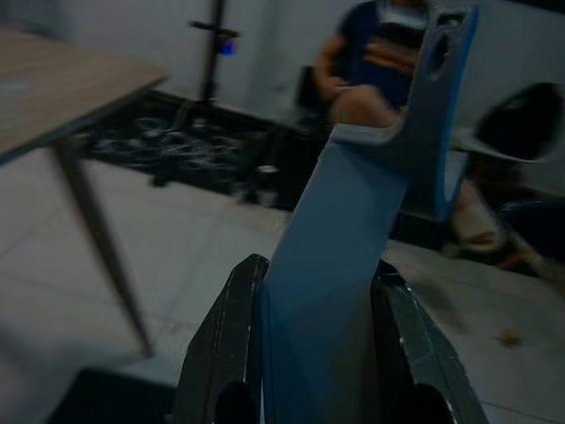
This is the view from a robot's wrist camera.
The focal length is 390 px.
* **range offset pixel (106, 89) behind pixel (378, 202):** 43.4 cm
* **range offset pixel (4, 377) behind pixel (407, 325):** 74.8 cm
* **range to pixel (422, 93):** 8.3 cm
